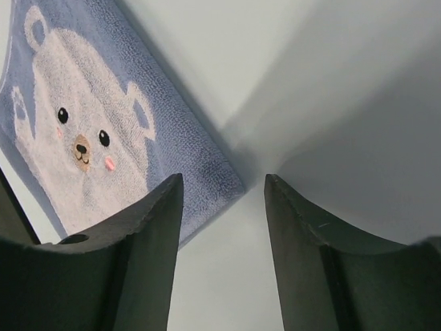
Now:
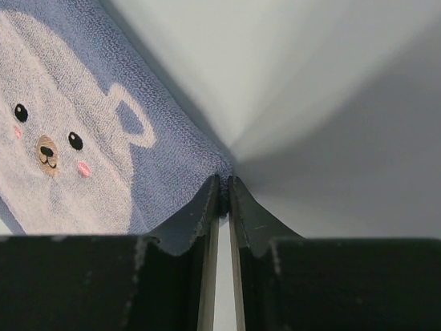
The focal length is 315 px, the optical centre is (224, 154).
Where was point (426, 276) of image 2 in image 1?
on the gripper
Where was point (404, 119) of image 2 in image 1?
[370, 101]
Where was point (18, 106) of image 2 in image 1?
[61, 110]
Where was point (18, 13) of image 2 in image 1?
[65, 29]
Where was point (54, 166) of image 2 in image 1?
[86, 162]
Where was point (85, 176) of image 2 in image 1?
[110, 170]
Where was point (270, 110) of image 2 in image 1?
[258, 100]
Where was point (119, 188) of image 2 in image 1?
[137, 180]
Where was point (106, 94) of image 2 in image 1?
[125, 93]
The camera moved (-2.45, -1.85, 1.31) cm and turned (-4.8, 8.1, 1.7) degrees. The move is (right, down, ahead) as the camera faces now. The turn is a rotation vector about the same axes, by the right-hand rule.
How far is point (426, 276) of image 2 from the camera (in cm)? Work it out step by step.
Same point in image 1: it moves with the camera, so can't triangulate
Depth ≈ 3.1 cm
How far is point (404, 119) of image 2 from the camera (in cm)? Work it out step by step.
Same point in image 1: (370, 101)
Lens distortion: small
With the camera's turn undone = (370, 101) rotated by (4.8, -8.1, -1.7) degrees = (319, 73)
Shift in x = 319 − 404 = -85 px
Pixels from centre = 319 − 224 = 95 px
Depth = (focal length × move right − pixels from centre × move ahead) ÷ shift = (315 × (-2.45) − 95 × 1.31) ÷ (-85) = (-771.75 − 124.45) ÷ (-85) = -896.2 ÷ (-85) = 10.5 cm
